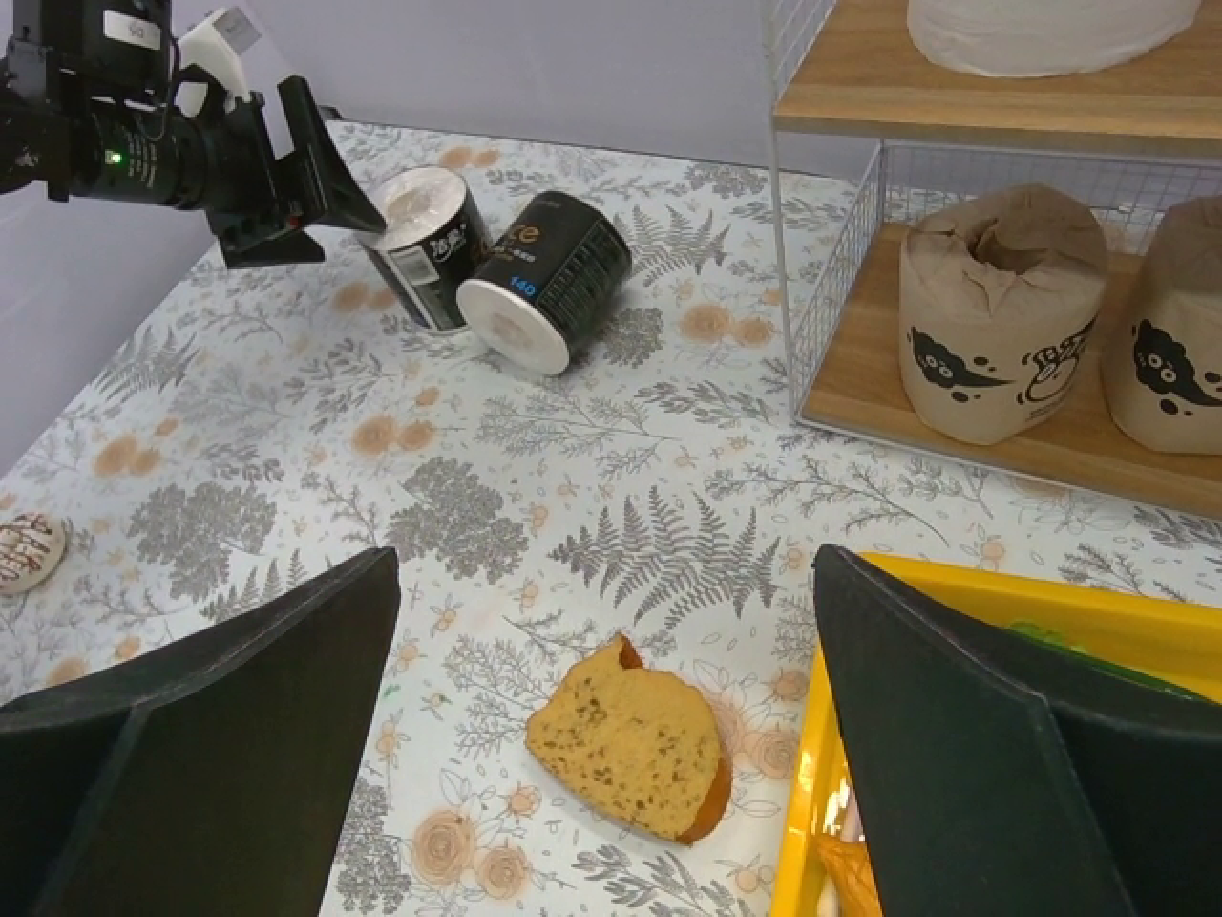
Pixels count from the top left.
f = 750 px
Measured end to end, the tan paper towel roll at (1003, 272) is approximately 14.4 centimeters.
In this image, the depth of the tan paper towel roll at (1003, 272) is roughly 39.0 centimeters.
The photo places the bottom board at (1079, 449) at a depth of 45.3 centimeters.
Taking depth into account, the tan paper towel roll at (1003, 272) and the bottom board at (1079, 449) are 13.7 centimeters apart.
